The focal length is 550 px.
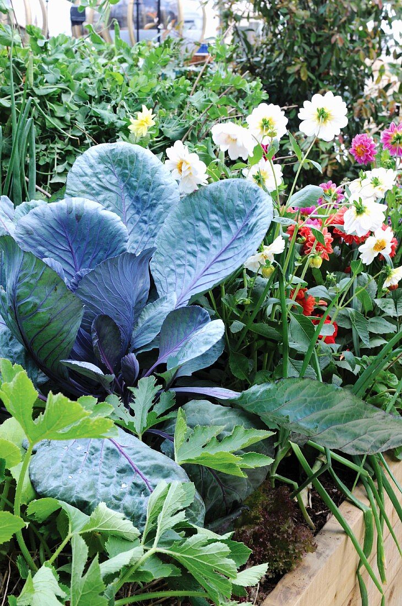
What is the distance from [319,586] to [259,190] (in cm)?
56

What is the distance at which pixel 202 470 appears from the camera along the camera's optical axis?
0.69 m

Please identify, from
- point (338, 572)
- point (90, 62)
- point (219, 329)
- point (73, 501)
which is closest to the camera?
point (73, 501)

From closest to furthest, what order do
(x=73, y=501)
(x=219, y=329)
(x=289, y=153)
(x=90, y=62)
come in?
(x=73, y=501) → (x=219, y=329) → (x=90, y=62) → (x=289, y=153)

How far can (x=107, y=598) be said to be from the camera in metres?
0.49

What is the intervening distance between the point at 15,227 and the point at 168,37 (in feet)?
4.65

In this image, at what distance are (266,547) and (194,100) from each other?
1.22 m

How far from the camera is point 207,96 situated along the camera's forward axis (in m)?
1.59

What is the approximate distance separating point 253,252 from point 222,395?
0.20m

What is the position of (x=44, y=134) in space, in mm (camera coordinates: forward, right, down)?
(1410, -402, -435)

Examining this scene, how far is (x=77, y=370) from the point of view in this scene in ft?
2.28

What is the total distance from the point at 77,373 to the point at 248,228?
1.06 feet

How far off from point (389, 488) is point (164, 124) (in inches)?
42.6

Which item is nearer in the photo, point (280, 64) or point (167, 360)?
point (167, 360)

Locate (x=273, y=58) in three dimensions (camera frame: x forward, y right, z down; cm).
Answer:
(316, 42, -141)

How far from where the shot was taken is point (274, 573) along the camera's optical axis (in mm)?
741

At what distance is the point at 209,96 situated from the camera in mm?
1580

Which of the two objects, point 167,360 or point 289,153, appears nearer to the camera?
point 167,360

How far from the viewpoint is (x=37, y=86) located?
1384 mm

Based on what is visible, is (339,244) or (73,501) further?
(339,244)

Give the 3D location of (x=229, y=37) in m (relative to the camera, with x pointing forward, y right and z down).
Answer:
(3.77, 0.20, -1.83)

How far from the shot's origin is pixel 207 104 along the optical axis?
156 centimetres

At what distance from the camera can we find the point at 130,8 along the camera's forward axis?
372 cm
